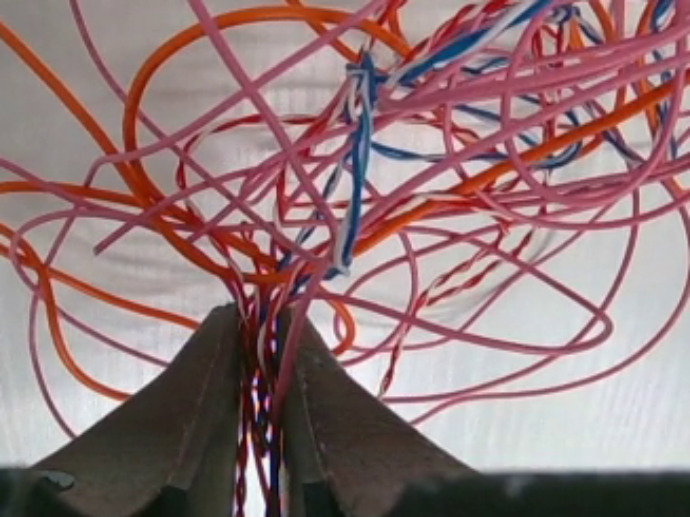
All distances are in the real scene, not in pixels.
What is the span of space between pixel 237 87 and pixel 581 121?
7.5 cm

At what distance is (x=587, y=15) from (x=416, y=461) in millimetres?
120

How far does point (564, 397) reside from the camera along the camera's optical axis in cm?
24.0

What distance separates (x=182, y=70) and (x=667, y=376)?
0.167 metres

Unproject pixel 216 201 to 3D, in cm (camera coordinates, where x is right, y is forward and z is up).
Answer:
(-2.8, 16.9, 1.2)

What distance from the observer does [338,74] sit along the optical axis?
166mm

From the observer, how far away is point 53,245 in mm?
172

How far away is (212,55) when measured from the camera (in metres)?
0.161

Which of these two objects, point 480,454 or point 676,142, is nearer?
point 676,142

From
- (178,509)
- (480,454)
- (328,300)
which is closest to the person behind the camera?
(178,509)

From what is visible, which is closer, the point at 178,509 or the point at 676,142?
the point at 178,509

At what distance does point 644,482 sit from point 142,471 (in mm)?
52

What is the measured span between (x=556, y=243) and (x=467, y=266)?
2.5 centimetres

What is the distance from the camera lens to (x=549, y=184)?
194mm

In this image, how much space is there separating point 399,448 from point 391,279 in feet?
0.369

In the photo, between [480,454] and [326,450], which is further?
[480,454]

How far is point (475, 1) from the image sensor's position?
16.4cm

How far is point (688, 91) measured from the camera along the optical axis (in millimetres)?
190

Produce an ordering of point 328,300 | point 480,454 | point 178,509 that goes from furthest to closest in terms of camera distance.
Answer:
1. point 480,454
2. point 328,300
3. point 178,509

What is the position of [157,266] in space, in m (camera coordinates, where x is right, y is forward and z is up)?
(-0.043, 0.183, -0.002)

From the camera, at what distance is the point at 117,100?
0.160m

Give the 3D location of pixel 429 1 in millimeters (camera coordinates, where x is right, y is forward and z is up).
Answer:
(16, 162, 50)

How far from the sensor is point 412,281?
0.195 m
